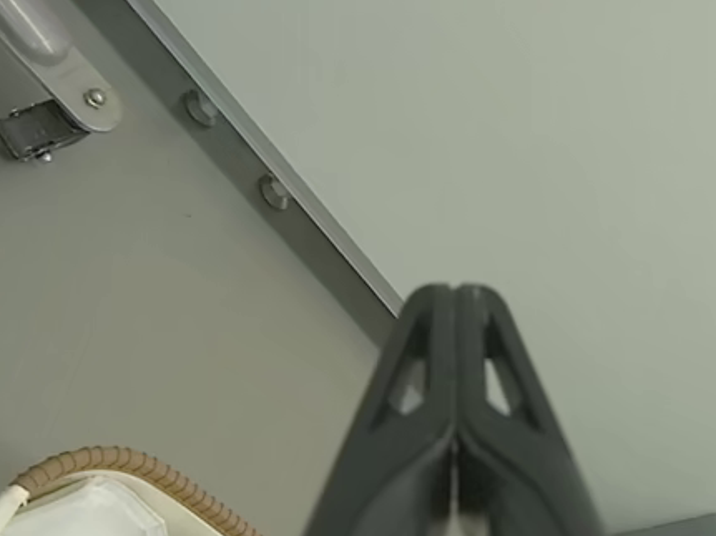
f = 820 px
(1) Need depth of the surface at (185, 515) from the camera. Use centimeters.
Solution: roughly 44.7 cm
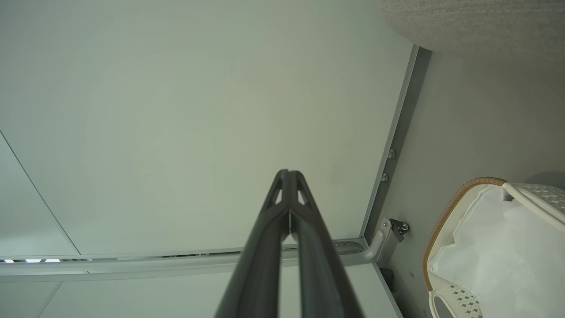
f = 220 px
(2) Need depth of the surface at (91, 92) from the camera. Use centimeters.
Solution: roughly 54.5 cm
